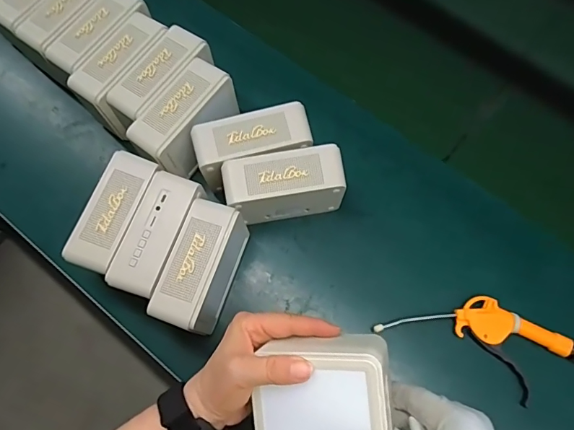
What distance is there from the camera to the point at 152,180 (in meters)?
0.490

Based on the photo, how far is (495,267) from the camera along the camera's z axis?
557mm

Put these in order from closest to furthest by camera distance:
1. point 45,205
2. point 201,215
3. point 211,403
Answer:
point 211,403 → point 201,215 → point 45,205

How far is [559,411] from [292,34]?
57.3cm

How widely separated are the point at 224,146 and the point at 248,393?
0.278 metres

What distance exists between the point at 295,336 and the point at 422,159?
0.358m

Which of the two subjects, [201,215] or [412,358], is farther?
[412,358]

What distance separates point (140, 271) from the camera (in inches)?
18.01

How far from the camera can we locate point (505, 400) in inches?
20.07

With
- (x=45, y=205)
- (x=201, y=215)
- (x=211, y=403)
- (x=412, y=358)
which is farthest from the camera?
(x=45, y=205)

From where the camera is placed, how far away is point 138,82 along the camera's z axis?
1.737ft

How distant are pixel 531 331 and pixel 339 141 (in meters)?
0.339

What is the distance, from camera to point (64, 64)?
0.539 meters

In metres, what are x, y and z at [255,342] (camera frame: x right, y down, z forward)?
(-0.025, 0.105, 0.356)

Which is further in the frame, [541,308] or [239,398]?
[541,308]

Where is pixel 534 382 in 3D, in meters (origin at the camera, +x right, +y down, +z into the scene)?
(0.291, 0.196, 0.510)

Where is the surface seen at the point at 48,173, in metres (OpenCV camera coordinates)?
(-0.339, -0.059, 0.617)

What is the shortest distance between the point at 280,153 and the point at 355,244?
0.165 m

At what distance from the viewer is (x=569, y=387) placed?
1.659 feet

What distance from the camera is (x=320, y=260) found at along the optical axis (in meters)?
0.569

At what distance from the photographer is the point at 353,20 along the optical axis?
590mm

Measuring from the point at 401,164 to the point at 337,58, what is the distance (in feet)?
0.565

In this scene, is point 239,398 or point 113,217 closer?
point 239,398
